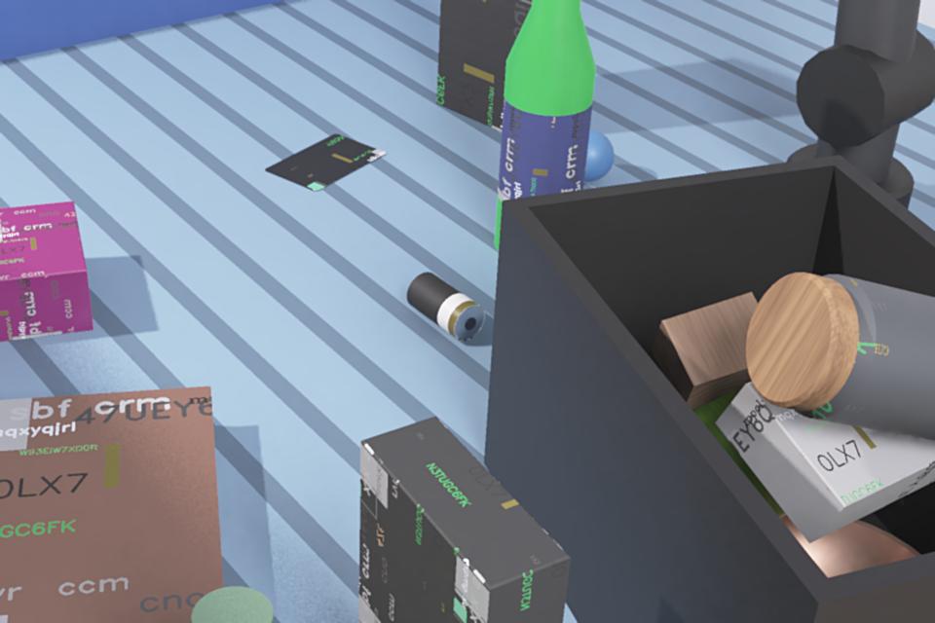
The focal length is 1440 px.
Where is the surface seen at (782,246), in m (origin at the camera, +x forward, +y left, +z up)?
(0.798, -0.175, 0.036)

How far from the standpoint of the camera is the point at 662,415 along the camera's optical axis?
23.17 inches

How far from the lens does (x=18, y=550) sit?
70.3cm

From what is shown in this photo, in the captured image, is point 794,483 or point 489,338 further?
point 489,338

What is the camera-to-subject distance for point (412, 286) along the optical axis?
937 millimetres

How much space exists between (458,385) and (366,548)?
0.292m

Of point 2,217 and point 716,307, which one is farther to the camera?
point 2,217

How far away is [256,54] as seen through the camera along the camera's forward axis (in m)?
1.295

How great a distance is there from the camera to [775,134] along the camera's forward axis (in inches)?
47.51

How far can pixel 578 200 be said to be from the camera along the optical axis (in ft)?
2.402

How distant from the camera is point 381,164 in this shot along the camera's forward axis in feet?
3.692

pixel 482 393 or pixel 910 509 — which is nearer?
pixel 910 509

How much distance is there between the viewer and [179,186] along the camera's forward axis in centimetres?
108.0

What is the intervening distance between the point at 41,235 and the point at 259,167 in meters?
0.229

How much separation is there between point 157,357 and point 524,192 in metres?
0.271

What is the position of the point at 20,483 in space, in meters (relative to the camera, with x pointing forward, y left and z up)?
(0.745, 0.231, -0.089)

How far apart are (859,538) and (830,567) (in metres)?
0.021
